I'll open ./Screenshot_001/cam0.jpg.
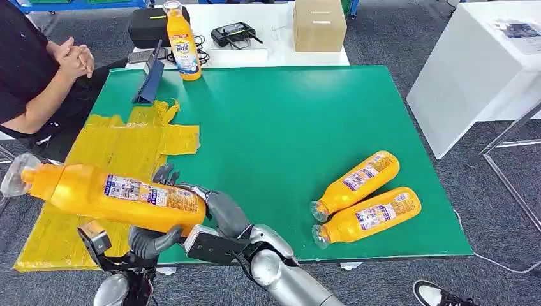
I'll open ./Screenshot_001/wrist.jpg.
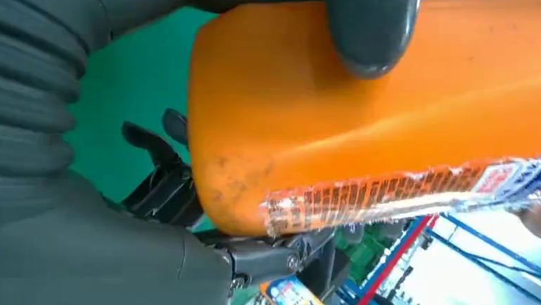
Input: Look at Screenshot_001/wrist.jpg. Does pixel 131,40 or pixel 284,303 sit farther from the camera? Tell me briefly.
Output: Of pixel 131,40 and pixel 284,303, the more remote from the camera is pixel 284,303.
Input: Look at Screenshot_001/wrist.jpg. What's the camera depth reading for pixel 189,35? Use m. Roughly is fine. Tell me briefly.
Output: From the lens, pixel 189,35 is about 0.34 metres away.
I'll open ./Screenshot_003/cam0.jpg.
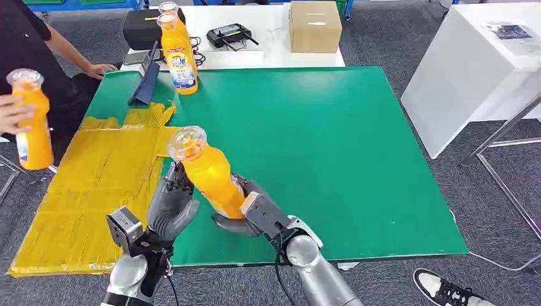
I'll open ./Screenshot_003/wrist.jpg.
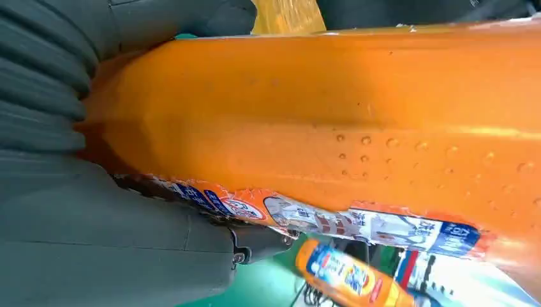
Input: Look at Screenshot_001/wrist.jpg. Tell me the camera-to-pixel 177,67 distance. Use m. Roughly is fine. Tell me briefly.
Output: The z-distance from the camera to pixel 177,67 is 0.35 metres.
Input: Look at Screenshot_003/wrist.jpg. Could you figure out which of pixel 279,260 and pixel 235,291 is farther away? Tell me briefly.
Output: Of pixel 279,260 and pixel 235,291, the more distant from the viewpoint is pixel 279,260.
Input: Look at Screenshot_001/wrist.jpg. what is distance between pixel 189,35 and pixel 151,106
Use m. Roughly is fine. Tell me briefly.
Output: Pixel 189,35 and pixel 151,106 sit about 0.09 metres from each other.
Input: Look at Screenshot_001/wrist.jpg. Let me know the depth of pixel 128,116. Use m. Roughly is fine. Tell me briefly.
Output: Relative to the camera, pixel 128,116 sits at a depth of 0.34 metres.
